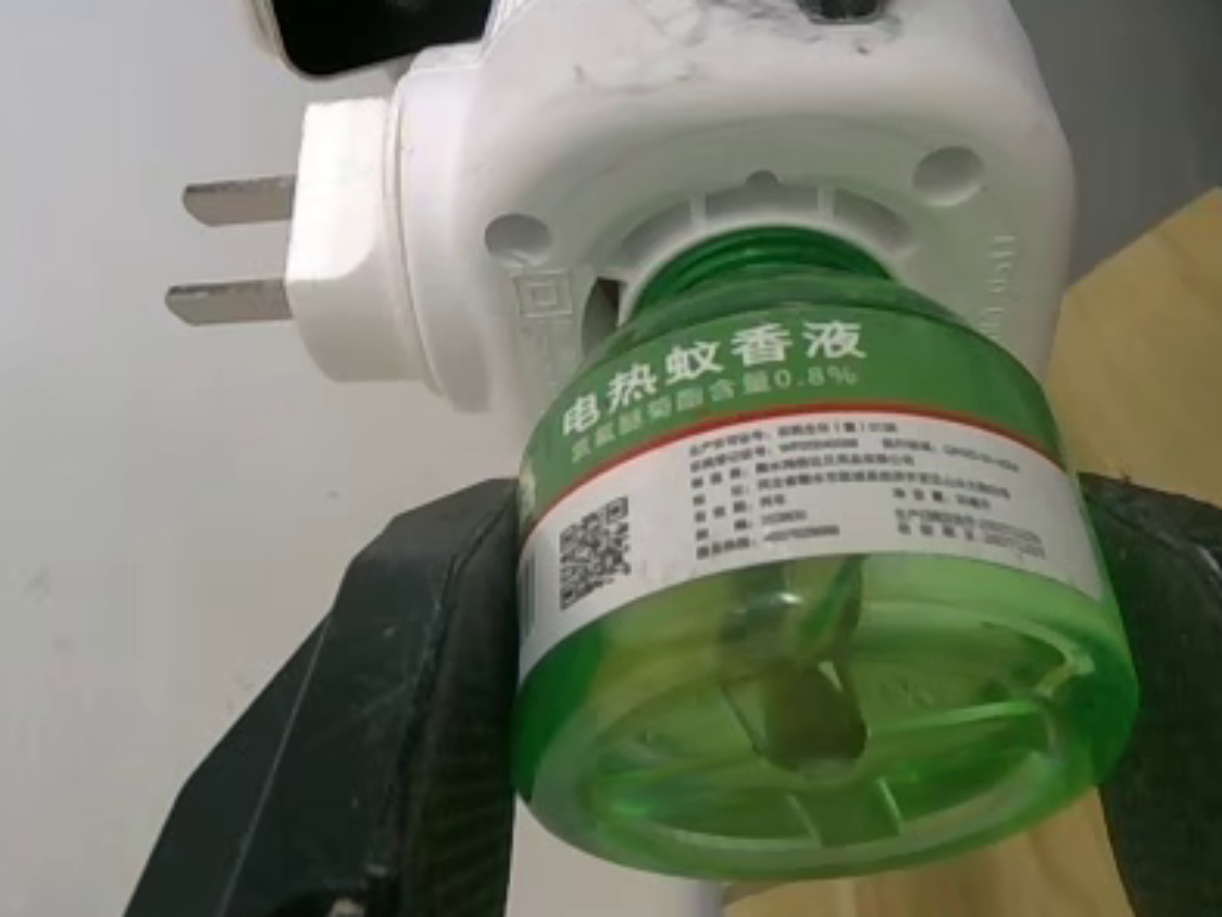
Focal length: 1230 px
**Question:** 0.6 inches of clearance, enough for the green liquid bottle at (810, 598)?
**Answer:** No.

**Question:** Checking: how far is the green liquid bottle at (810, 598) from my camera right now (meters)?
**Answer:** 0.069 meters.

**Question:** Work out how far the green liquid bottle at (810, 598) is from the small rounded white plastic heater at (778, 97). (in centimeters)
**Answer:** 4.3 centimeters.

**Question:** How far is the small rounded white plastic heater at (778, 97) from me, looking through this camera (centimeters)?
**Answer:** 9.5 centimeters.

